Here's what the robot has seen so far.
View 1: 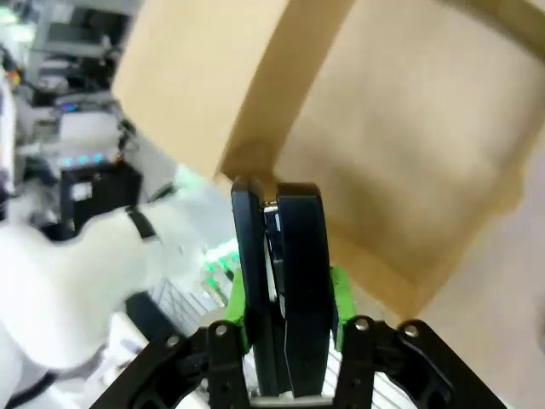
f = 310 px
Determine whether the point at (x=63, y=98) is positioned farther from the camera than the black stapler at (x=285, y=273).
Yes.
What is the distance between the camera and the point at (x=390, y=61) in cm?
Somewhere near 22.8 cm.
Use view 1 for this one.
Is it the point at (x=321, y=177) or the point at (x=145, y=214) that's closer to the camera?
The point at (x=321, y=177) is nearer.
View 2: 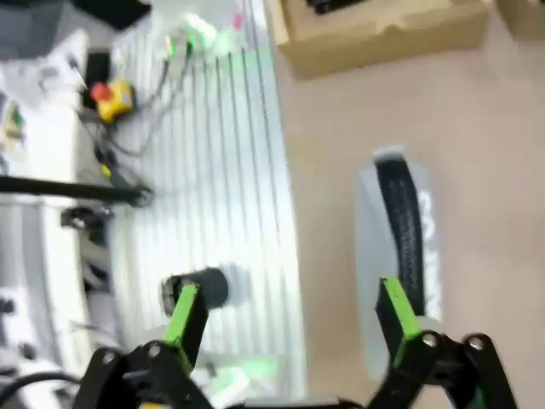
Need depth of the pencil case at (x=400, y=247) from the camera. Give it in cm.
The camera is 24.0 cm from the pencil case at (x=400, y=247).
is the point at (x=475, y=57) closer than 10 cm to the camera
No.
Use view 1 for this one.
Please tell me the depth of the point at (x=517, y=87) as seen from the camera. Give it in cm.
Its depth is about 17.5 cm.
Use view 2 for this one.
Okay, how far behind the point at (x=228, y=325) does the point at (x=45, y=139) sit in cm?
By about 10.9 cm.
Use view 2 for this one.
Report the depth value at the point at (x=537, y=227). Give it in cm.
Its depth is about 25.3 cm.
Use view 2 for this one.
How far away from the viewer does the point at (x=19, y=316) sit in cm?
I'd say 67.8 cm.
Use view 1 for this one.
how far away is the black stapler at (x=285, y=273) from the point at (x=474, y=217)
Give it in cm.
It's about 18.8 cm.
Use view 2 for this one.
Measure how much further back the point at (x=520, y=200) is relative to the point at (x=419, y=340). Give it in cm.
That's about 17.4 cm.
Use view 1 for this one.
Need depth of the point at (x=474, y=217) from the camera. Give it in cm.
21.8 cm, roughly.
